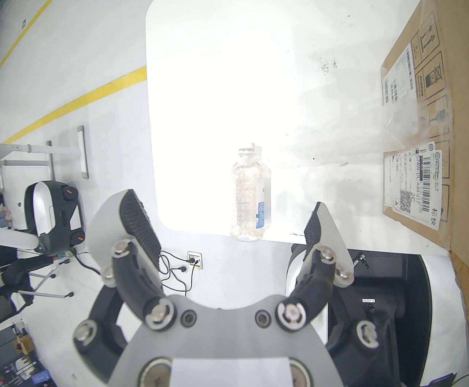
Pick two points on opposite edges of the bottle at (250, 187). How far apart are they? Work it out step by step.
Physical size ≈ 17.9 cm
Edge pixels: (249, 241), (251, 143)
Apparent size = sqrt((251 - 249)^2 + (241 - 143)^2) = 98 px
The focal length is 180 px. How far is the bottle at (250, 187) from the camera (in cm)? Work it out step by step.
Depth = focal length * physical size / apparent size = 180 * 17.9 / 98 = 32.9 cm
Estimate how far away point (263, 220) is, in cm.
32.4
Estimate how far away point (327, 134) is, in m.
0.298
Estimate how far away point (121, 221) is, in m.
0.090
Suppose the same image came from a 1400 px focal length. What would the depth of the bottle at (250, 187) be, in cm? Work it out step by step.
Depth = focal length * physical size / apparent size = 1400 * 17.9 / 98 = 255.7 cm
